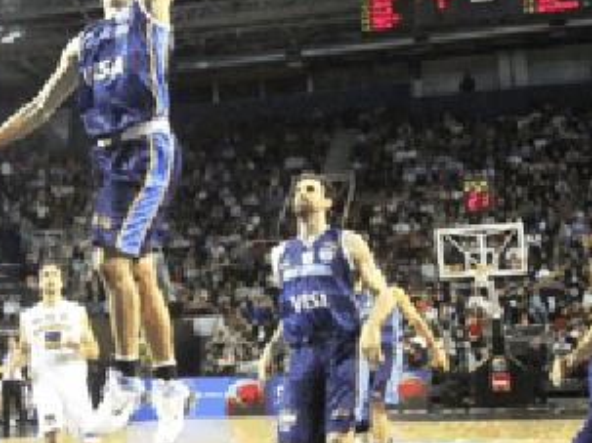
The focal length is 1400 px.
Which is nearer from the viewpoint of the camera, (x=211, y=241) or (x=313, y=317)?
(x=313, y=317)

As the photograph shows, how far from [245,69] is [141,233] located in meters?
27.7

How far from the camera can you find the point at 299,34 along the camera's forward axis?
29686 millimetres

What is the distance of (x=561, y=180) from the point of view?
2815 centimetres

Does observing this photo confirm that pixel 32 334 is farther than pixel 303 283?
Yes

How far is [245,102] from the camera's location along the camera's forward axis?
108 feet

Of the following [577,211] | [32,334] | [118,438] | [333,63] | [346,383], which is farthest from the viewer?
[333,63]

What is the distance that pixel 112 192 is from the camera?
465 cm

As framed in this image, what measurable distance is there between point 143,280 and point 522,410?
1805 cm

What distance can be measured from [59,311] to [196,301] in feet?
55.5

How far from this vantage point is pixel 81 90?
15.9 feet

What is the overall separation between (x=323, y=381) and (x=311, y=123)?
24.8 meters

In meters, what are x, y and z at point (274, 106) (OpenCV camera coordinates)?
(-0.50, -2.67, 32.65)

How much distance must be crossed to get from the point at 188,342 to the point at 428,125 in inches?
333

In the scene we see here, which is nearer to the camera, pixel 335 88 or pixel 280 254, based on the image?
pixel 280 254

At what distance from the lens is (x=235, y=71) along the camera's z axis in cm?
3219

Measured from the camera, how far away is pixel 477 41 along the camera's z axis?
2984 centimetres

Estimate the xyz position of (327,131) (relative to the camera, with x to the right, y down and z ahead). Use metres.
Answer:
(0.68, -2.01, 31.61)

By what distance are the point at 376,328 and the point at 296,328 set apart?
0.64 meters

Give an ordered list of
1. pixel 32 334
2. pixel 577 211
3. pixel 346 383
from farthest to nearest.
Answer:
1. pixel 577 211
2. pixel 32 334
3. pixel 346 383

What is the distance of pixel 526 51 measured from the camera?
31194 millimetres

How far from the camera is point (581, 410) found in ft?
72.8

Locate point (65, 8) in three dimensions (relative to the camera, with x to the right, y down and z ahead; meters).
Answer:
(-3.96, -3.69, 23.86)
